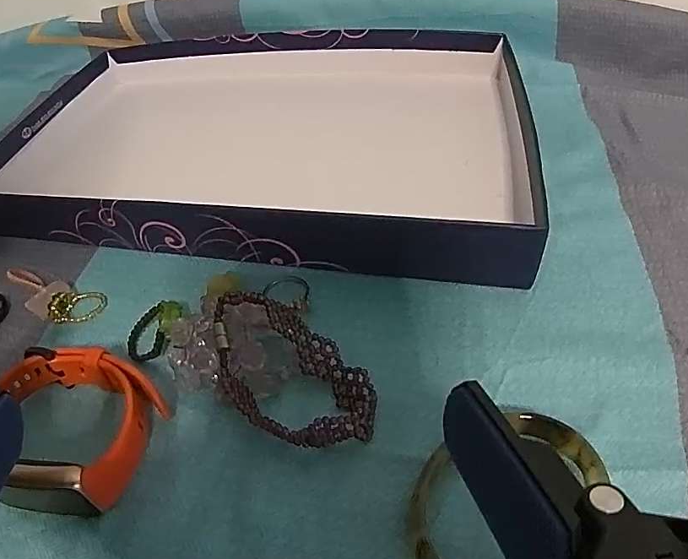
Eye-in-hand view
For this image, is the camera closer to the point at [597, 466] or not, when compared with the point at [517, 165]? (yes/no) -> Yes.
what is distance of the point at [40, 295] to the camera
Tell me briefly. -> Seen from the camera, the point at [40, 295] lies at a depth of 0.209m.
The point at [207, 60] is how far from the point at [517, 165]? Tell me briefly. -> The distance separating the point at [517, 165] and the point at [207, 60] is roughly 0.232m.
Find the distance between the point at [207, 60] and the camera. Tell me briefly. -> Seen from the camera, the point at [207, 60] lies at a depth of 0.340m.
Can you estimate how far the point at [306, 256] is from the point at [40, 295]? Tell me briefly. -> The point at [40, 295] and the point at [306, 256] sit about 0.125m from each other.
